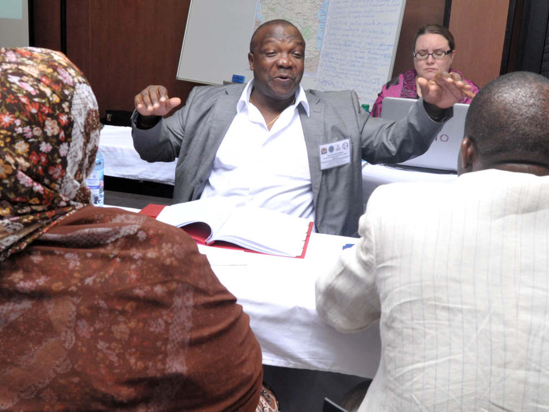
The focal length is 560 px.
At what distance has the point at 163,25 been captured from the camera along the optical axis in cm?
519

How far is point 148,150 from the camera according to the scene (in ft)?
7.15

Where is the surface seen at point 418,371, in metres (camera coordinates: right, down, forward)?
(0.22, 0.26, 0.88)

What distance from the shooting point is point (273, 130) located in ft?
7.13

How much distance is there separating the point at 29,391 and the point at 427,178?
203 centimetres

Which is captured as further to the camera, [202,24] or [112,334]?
[202,24]

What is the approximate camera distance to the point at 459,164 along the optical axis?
46.2 inches

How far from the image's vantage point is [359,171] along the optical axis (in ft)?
7.30

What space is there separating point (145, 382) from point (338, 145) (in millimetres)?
1461

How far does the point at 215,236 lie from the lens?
148 cm

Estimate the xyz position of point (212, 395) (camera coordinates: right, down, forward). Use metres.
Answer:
(-0.10, 0.31, 0.90)

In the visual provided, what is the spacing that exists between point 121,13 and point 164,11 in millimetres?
447

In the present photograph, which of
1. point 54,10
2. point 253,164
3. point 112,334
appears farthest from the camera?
point 54,10

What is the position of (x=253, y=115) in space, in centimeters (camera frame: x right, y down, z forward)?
(-8, -36, 221)

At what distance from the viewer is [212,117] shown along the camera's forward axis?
7.20ft

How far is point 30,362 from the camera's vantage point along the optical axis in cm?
81

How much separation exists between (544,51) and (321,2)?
1.74 meters

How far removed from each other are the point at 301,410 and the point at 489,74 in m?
3.58

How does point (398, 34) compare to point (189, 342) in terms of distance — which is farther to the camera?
point (398, 34)

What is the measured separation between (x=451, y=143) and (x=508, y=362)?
5.41 ft

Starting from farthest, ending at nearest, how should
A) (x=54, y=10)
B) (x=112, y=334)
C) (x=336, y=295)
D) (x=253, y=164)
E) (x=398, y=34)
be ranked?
(x=54, y=10) → (x=398, y=34) → (x=253, y=164) → (x=336, y=295) → (x=112, y=334)

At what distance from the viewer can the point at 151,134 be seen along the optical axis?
6.92 ft

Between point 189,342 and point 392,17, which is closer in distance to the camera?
point 189,342
